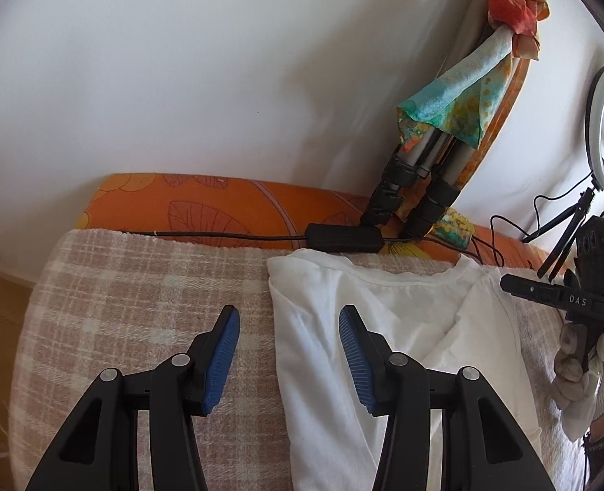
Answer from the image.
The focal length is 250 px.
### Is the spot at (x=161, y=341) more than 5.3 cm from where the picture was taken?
Yes.

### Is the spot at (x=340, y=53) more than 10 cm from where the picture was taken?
Yes.

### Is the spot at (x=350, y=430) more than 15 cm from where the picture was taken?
No.

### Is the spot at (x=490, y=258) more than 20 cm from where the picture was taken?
Yes.

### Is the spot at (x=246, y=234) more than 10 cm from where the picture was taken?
Yes.

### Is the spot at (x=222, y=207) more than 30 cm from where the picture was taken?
No.

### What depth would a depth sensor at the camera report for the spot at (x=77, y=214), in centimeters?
22.1 cm.

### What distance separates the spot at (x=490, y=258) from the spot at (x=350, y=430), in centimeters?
29.1 cm.

